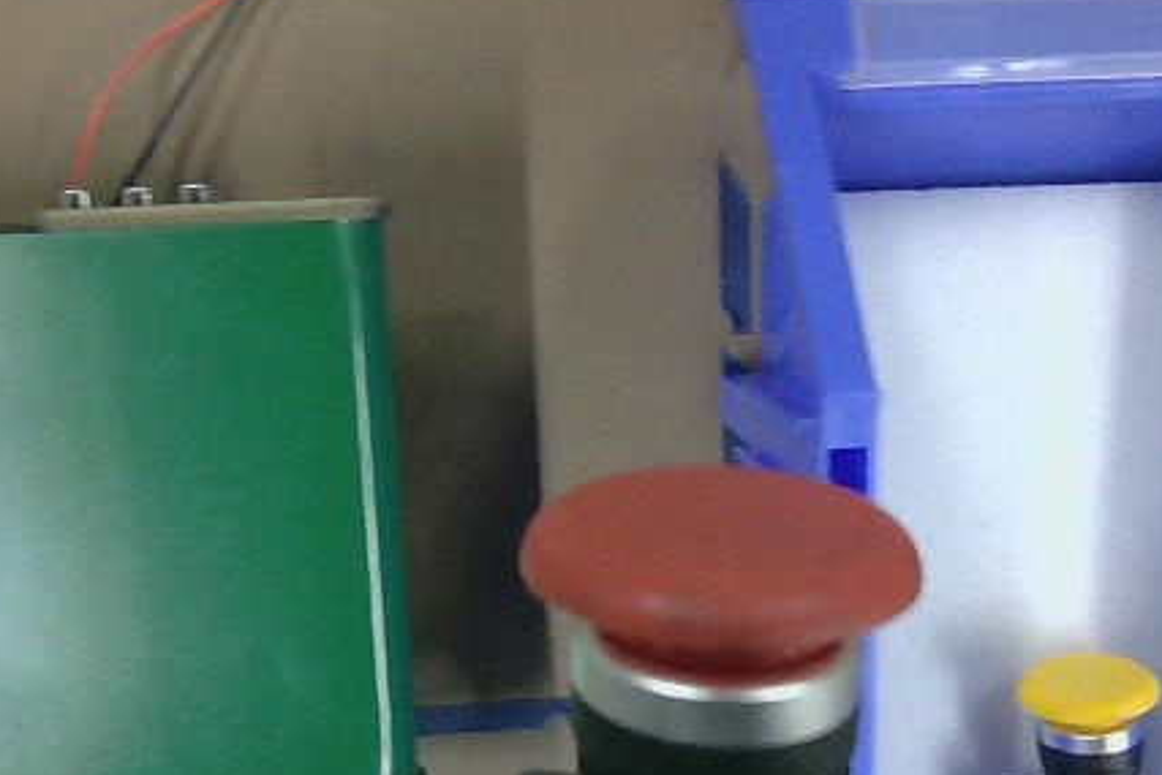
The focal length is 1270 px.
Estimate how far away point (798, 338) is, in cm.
27.9
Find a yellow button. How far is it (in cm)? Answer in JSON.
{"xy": [1087, 694], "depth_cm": 35.8}
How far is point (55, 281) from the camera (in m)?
0.307
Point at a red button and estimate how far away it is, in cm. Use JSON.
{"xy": [711, 572], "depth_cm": 13.2}
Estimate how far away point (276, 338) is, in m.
0.315
